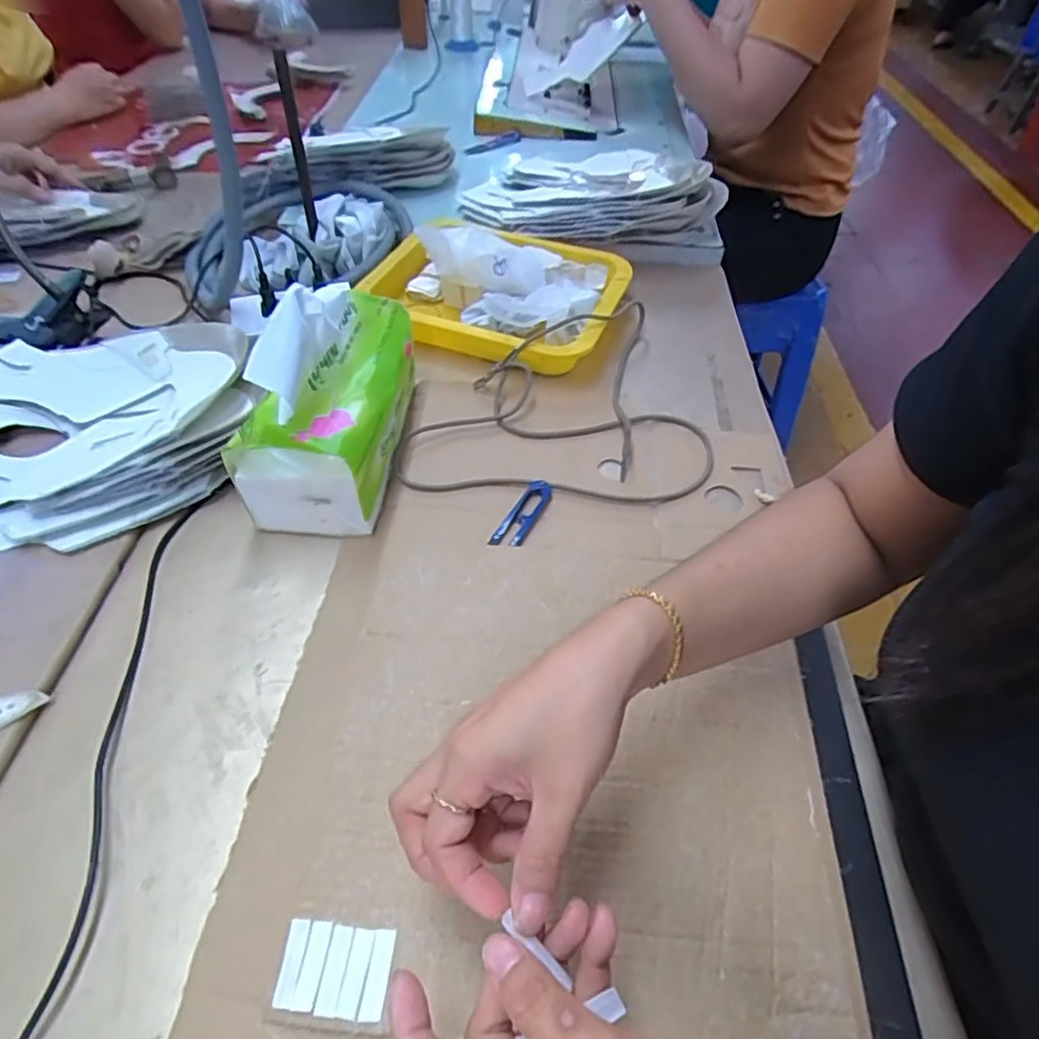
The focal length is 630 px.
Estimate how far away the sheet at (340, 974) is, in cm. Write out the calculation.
Endpoints: (281, 963), (388, 982)
True size ≈ 5.4 cm
Size in the image = √((388 - 281)² + (982 - 963)²) = 109 px
Distance from the camera = focal length × true size / size in the image = 630 × 5.4 / 109 = 31.2 cm
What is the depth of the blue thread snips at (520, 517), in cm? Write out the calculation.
Endpoints: (543, 481), (496, 546)
True size ≈ 6.5 cm
Size in the image = √((543 - 496)² + (546 - 481)²) = 80 px
Distance from the camera = focal length × true size / size in the image = 630 × 6.5 / 80 = 51.2 cm
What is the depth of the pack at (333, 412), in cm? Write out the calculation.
Endpoints: (353, 289), (288, 533)
True size ≈ 19.8 cm
Size in the image = √((353 - 288)² + (533 - 289)²) = 253 px
Distance from the camera = focal length × true size / size in the image = 630 × 19.8 / 253 = 49.3 cm
